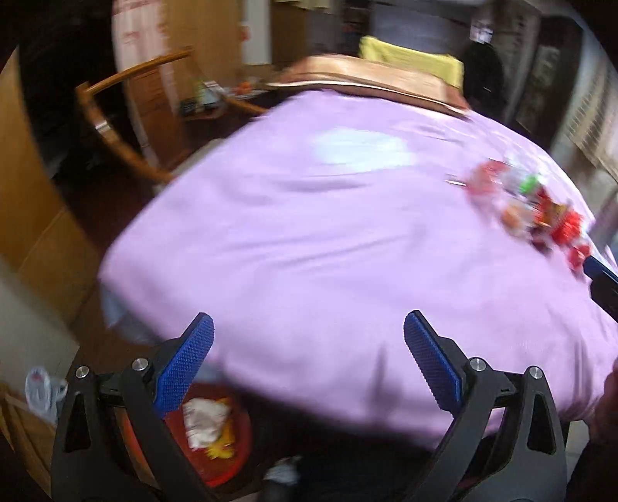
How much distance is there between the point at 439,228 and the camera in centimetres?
22.8

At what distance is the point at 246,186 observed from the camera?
256 millimetres

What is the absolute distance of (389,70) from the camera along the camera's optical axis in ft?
1.730

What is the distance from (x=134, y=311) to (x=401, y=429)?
8.85 inches

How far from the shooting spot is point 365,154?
1.050 ft

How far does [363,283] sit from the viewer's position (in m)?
0.180

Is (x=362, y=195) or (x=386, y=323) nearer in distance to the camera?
(x=386, y=323)

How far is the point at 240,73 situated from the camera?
1.870m

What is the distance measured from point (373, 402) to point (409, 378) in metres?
0.028

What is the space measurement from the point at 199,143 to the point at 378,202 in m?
1.740

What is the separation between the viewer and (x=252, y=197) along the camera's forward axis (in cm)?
24.5

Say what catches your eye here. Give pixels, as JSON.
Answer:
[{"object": "red bin", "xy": [228, 443]}]

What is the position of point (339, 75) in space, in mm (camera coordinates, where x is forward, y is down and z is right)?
(523, -476, 81)

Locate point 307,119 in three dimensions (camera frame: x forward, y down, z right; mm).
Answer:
(399, -243, -5)

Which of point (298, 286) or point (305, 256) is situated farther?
point (305, 256)

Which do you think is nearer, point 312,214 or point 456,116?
point 312,214

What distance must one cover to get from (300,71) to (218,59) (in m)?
1.787

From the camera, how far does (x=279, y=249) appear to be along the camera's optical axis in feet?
0.654
